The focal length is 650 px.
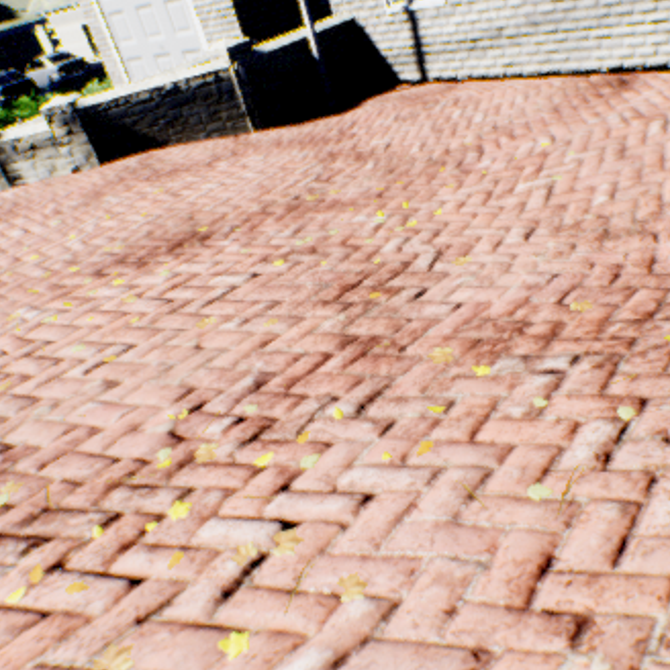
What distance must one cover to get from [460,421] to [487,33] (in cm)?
692

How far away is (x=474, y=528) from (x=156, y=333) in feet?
8.73

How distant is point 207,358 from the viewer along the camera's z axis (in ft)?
13.1

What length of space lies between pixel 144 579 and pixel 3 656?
53 cm

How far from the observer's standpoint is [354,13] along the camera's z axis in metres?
9.51

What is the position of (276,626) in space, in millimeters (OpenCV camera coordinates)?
(-197, 1016, 2345)

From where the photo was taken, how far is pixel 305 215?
18.7 feet

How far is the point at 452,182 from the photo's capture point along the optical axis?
570 cm

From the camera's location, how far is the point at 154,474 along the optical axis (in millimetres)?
3177

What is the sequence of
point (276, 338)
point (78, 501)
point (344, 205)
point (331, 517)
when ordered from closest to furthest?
point (331, 517) < point (78, 501) < point (276, 338) < point (344, 205)

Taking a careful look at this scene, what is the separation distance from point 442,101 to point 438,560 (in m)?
7.02

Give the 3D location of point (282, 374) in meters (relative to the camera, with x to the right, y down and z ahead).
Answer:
(-0.28, 0.22, 3.68)

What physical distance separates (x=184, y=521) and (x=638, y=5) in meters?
7.15

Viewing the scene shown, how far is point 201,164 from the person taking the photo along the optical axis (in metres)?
7.75

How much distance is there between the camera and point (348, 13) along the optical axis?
9.59 meters

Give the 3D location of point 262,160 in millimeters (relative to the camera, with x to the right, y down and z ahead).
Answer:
(-810, -1999, 7439)

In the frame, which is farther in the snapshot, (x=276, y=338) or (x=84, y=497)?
(x=276, y=338)

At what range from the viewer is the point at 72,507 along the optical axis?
3134mm

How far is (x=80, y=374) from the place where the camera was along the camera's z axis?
415cm

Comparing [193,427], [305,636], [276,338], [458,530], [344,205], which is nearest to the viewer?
[305,636]

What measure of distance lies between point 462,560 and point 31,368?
10.4ft

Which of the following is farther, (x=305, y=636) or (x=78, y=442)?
(x=78, y=442)

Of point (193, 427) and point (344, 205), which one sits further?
point (344, 205)
